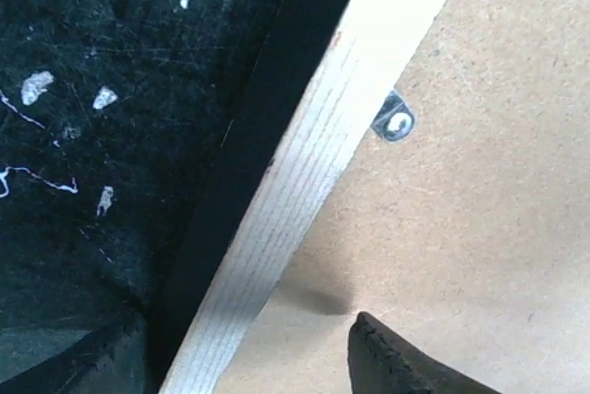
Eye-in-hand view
fingertips → the brown backing board located at (576, 238) ... 98 mm
